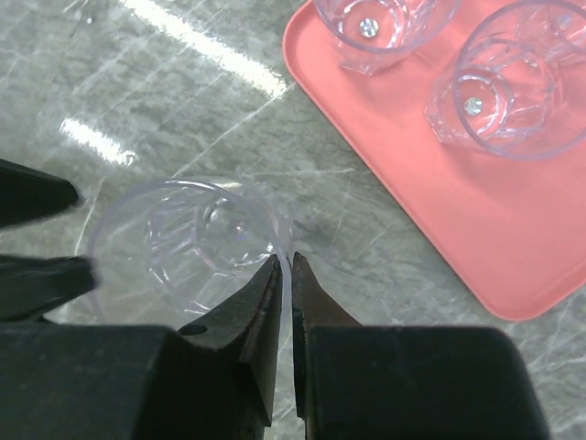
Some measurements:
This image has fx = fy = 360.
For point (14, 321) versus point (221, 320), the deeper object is point (14, 321).
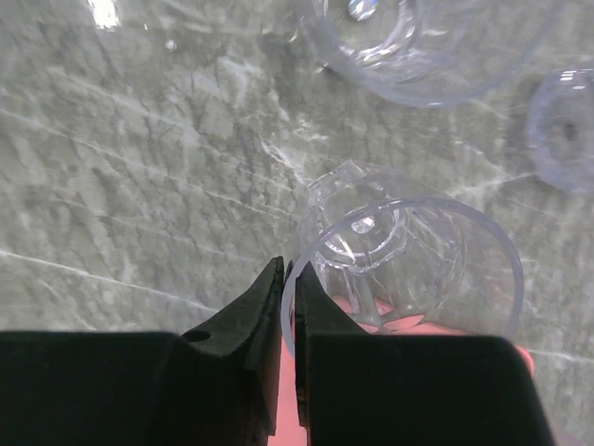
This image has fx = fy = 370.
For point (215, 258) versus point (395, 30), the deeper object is point (215, 258).
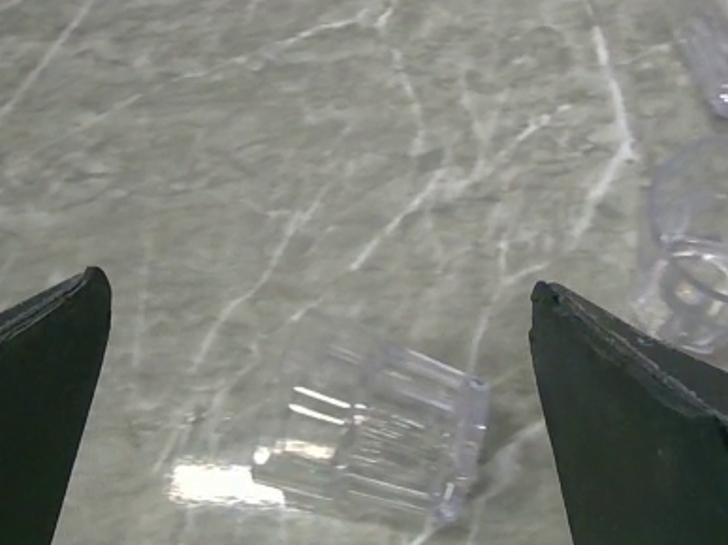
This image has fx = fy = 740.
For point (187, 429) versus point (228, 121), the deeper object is point (228, 121).
